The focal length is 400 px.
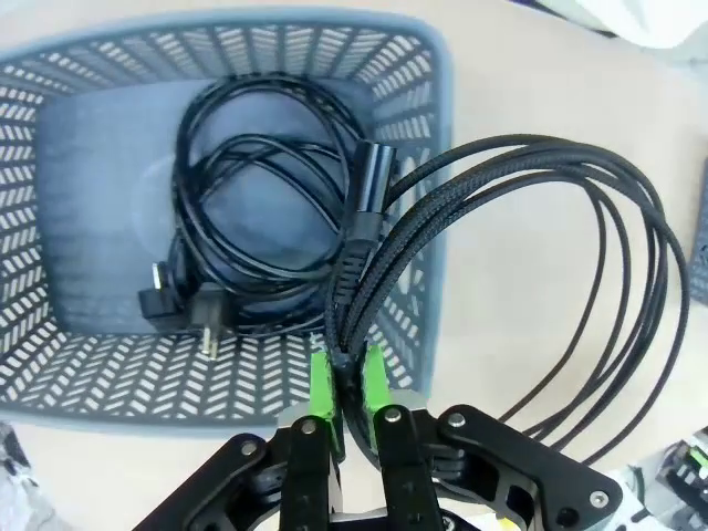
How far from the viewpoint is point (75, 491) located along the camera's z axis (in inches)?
13.73

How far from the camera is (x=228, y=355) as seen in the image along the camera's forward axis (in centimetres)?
28.1

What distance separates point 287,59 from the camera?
0.23 m

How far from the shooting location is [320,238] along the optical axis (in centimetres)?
31.2

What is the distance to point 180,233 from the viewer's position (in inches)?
10.58

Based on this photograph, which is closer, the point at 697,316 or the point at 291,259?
the point at 291,259

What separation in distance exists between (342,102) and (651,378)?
56.7 cm

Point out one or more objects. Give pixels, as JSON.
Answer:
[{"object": "coiled power cord", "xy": [239, 221]}, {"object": "braided cable coil", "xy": [412, 245]}]

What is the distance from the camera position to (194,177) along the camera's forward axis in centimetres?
26.5

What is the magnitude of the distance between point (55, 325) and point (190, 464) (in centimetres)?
19.5

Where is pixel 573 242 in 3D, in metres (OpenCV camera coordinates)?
(0.222, -0.029, 0.366)

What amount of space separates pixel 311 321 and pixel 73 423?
0.626 ft

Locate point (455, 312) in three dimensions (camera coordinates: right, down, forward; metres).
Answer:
(0.092, 0.038, 0.362)

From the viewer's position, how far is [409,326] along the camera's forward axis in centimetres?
23.3

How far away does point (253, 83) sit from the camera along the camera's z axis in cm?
26.0

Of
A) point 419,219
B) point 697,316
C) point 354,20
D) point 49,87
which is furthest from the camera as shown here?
point 697,316

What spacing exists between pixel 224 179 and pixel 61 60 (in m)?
0.15

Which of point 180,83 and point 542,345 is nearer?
point 180,83
